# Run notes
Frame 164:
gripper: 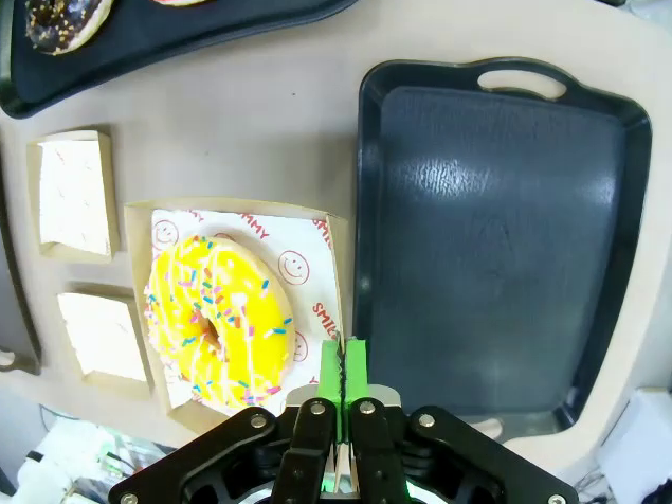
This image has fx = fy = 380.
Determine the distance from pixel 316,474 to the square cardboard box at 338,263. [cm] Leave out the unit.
9.2
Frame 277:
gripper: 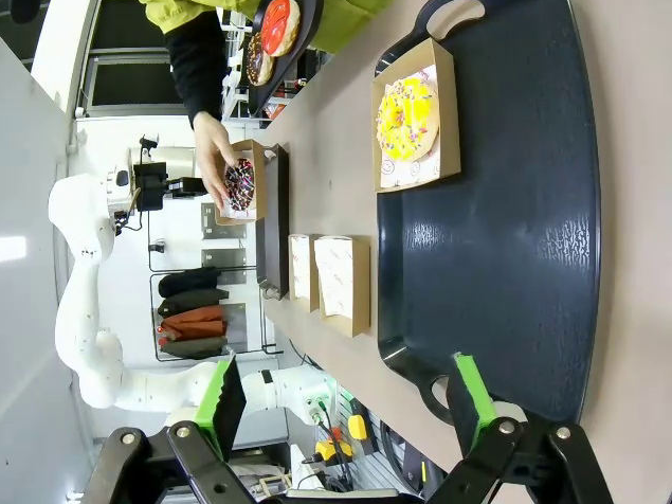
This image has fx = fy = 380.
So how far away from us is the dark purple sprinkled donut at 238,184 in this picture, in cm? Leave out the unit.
64.5
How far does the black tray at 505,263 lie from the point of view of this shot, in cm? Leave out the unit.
30.9
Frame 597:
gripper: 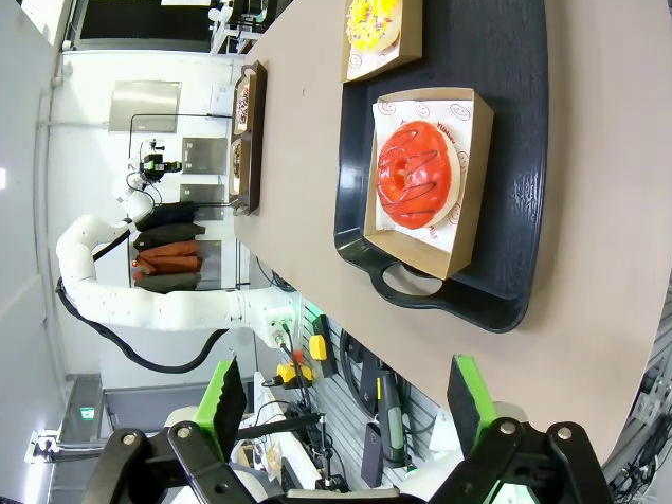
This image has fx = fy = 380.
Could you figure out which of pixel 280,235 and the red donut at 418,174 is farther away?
pixel 280,235
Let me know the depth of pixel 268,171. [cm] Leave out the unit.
83.5
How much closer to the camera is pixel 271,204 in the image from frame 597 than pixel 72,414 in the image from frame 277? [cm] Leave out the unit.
251.5
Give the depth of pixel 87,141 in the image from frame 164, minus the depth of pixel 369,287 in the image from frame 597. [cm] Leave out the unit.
-11.1
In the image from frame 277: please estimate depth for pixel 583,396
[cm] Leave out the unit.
21.7
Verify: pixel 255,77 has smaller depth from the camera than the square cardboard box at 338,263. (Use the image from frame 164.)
Nope
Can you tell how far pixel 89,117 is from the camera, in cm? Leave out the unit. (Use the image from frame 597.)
368.3
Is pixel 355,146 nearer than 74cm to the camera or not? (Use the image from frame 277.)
Yep
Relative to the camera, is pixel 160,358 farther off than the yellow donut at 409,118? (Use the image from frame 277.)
Yep
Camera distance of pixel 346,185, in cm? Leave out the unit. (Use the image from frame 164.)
34.7
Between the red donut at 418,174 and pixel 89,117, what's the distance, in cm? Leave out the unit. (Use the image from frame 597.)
476.2
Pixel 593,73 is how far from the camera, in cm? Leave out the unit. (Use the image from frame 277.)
21.3
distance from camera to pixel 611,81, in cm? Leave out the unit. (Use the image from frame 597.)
18.2
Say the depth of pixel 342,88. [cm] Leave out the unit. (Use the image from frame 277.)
61.5
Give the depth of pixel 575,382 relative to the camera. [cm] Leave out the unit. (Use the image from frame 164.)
38.2
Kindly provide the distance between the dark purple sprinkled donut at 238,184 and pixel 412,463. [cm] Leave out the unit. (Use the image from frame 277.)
63.5
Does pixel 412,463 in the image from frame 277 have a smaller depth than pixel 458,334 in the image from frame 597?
Nope
